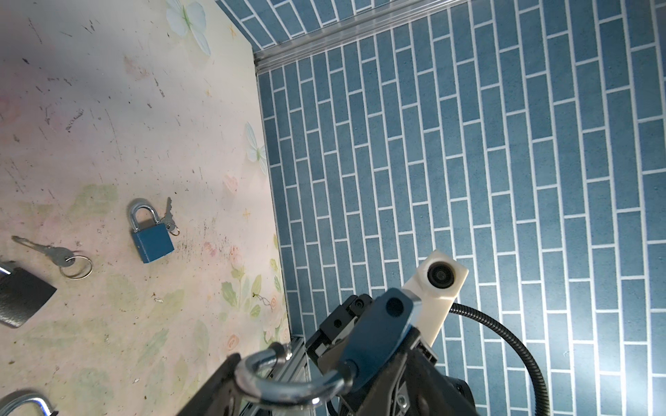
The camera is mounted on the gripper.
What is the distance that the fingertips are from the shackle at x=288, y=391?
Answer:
2.8 cm
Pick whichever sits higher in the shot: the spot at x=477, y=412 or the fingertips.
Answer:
the fingertips
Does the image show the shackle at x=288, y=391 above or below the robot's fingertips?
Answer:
below
